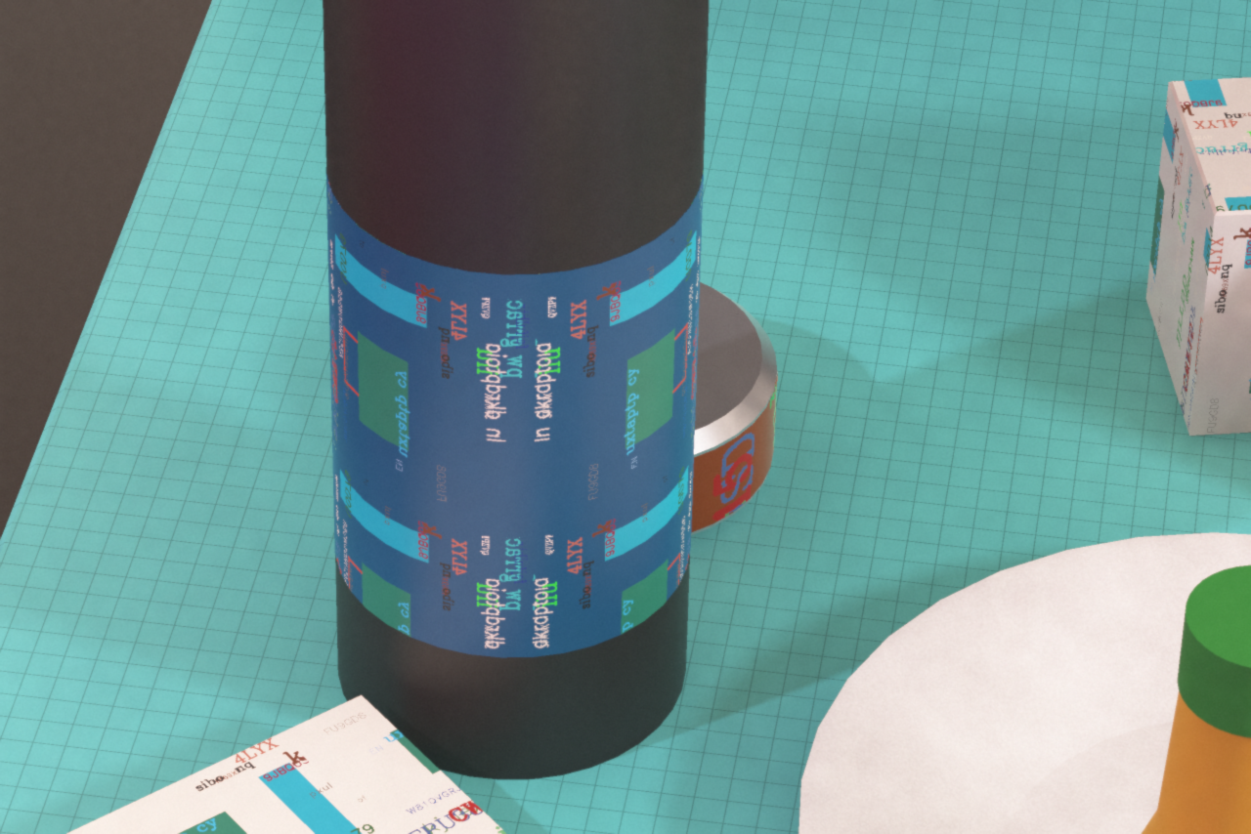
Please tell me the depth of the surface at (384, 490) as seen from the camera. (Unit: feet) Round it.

4 ft

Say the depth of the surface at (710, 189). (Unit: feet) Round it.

5 ft

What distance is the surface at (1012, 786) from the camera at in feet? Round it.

4 ft

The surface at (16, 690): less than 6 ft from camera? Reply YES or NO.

YES

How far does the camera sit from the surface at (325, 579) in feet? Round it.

4 ft

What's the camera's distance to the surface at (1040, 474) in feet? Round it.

4 ft

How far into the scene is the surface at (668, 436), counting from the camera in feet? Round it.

4 ft

